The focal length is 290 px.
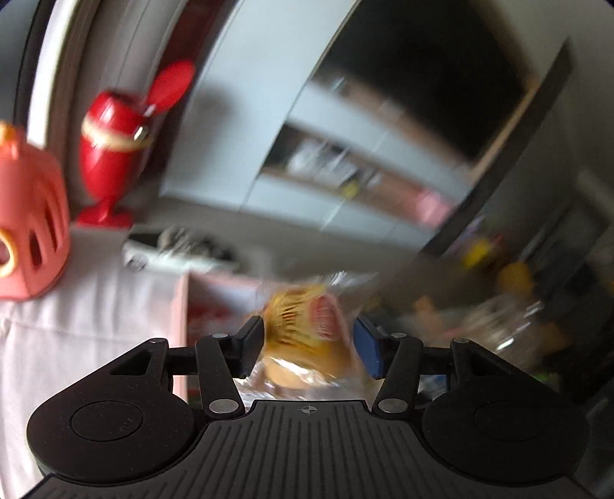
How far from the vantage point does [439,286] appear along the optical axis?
2.140 m

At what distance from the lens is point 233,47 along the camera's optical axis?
941 millimetres

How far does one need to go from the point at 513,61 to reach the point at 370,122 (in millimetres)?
1367

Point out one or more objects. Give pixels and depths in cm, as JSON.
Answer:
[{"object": "pink box", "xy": [180, 307], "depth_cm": 25.7}, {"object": "white cloth", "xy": [88, 307], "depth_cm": 25.2}]

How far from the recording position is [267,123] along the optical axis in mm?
1255

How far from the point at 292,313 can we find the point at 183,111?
131.1cm

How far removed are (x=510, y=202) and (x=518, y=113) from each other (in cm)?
133.4

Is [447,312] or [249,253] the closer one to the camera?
[249,253]

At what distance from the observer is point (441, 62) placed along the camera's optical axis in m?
1.330

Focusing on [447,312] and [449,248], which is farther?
[449,248]

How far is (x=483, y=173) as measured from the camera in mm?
2054

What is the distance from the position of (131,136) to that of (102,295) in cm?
62.7

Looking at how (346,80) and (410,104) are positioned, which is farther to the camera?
(410,104)

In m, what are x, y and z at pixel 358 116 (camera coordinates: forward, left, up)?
(1.387, -0.268, 0.724)

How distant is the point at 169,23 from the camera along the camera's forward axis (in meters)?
0.714

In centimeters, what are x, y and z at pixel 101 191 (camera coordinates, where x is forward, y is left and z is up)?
(76.3, 68.6, 20.7)

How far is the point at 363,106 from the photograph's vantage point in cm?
146.8

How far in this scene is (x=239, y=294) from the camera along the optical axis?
1.133 ft
